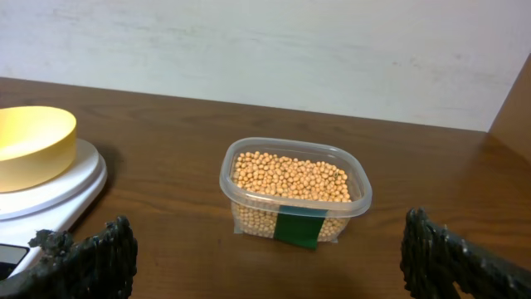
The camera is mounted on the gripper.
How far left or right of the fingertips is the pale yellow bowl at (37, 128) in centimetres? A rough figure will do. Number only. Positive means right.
-28
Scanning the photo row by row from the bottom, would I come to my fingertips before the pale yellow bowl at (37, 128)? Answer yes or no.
Yes.
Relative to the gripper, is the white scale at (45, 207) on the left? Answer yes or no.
Yes.
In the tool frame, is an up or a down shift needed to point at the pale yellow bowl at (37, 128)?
down
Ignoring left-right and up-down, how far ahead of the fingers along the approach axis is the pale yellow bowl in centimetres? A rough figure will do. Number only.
23
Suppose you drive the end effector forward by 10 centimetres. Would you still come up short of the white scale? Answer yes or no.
Yes.
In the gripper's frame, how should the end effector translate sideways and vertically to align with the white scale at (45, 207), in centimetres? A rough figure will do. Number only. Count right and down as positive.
(-22, 9)
